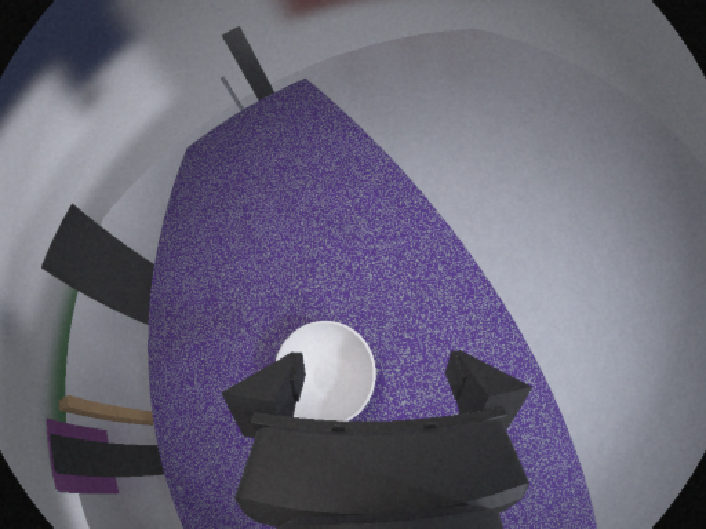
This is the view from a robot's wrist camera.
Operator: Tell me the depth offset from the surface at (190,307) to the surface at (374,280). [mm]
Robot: around -83 millimeters
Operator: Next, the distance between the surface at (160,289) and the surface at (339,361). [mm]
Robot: around 542 millimeters
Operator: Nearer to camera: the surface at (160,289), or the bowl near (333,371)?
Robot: the bowl near (333,371)
